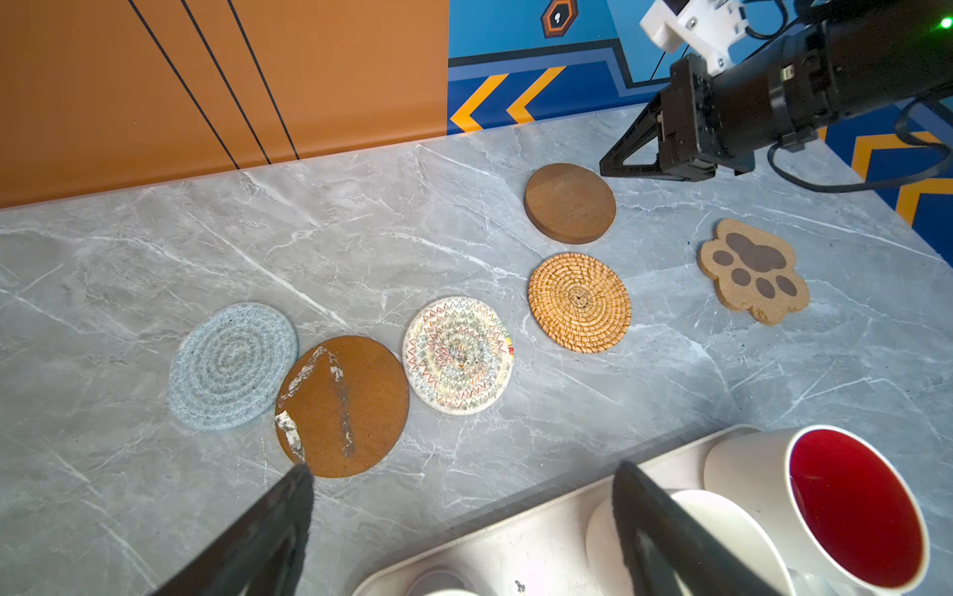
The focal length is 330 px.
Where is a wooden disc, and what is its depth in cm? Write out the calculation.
Location: (570, 202)
Opposite edges: (525, 189), (614, 219)
Size in pixels = sqrt((614 - 525)^2 + (219 - 189)^2) = 94 px
Actual size: about 10.9 cm
Depth = focal length * actual size / size in pixels = 330 * 10.9 / 94 = 38.3 cm
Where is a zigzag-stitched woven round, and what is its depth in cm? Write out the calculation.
Location: (458, 355)
Opposite edges: (431, 302), (483, 410)
Size in pixels = sqrt((483 - 431)^2 + (410 - 302)^2) = 120 px
Actual size: about 10.7 cm
Depth = focal length * actual size / size in pixels = 330 * 10.7 / 120 = 29.4 cm
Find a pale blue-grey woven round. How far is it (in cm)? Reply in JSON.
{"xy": [232, 366], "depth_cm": 29.5}
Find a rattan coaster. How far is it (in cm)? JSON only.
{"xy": [578, 302], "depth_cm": 34.7}
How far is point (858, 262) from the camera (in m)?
0.40
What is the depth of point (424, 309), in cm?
33.1
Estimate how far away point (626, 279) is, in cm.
36.8
